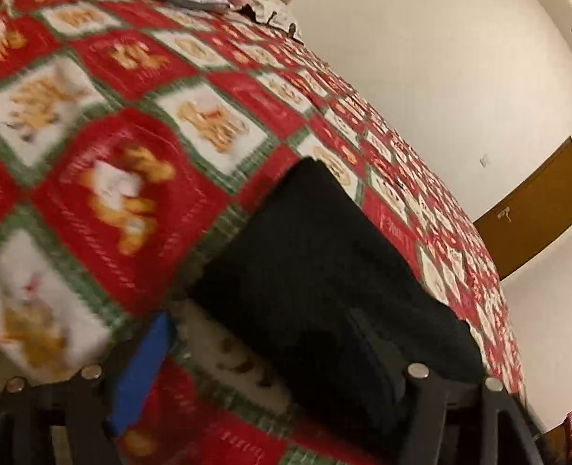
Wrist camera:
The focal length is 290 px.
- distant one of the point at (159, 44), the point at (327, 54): the point at (327, 54)
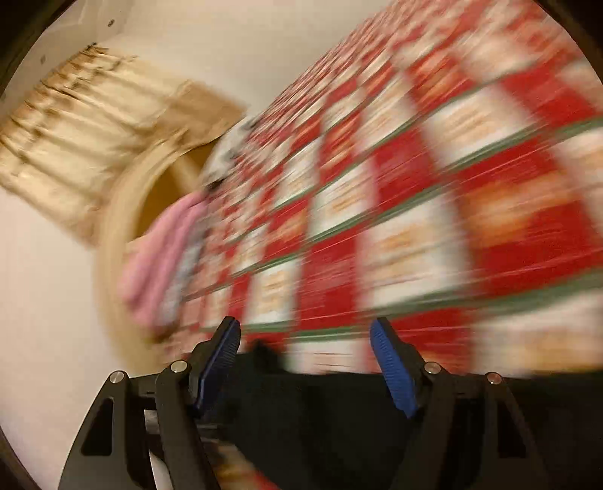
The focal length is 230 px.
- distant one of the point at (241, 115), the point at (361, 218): the point at (241, 115)
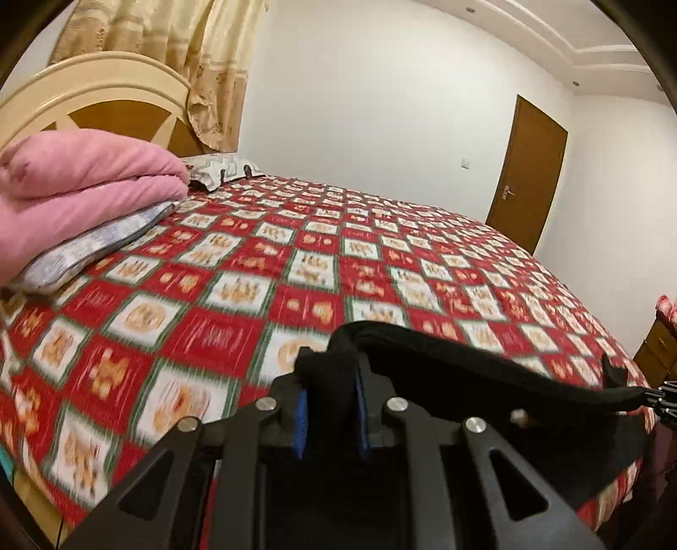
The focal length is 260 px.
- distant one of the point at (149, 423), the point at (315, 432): the point at (149, 423)
